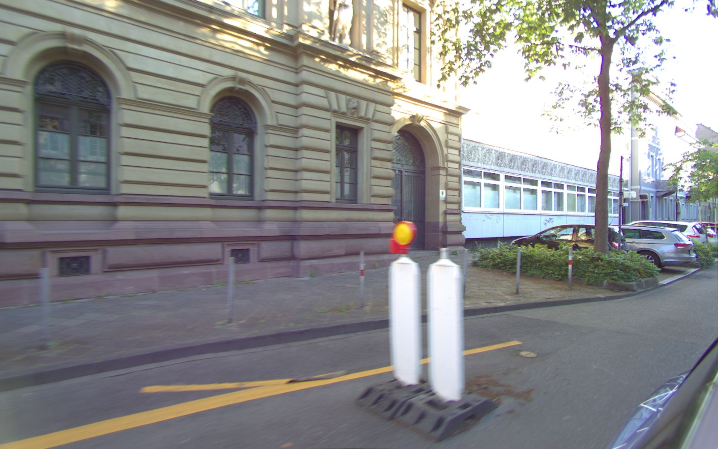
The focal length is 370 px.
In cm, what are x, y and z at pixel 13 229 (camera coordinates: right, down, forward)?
(-563, 16, 614)

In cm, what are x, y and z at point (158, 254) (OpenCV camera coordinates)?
(-394, 66, 748)

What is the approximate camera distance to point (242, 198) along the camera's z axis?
9.27m

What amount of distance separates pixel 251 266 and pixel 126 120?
3.83 meters

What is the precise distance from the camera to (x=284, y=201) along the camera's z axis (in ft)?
30.8

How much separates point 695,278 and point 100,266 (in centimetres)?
1509

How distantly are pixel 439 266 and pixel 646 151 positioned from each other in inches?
1267

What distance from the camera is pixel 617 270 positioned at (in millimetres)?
8944

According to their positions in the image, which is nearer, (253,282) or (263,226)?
(253,282)

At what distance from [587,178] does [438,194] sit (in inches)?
598

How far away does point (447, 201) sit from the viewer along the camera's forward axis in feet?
48.5

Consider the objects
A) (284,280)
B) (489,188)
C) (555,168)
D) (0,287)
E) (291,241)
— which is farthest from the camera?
(555,168)

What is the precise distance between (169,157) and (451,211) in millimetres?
10537

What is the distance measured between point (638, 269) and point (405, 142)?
8.17 meters

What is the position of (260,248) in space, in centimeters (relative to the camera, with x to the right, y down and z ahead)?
(-224, 66, 891)

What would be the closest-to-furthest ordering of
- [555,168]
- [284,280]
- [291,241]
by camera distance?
1. [284,280]
2. [291,241]
3. [555,168]

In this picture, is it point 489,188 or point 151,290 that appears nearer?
point 151,290

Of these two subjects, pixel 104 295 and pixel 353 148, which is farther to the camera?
pixel 353 148

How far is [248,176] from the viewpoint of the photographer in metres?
9.58

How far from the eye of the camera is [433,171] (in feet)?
48.4

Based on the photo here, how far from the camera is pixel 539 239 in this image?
12.5 meters

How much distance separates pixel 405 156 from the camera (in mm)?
14255

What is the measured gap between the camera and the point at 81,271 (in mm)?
6879
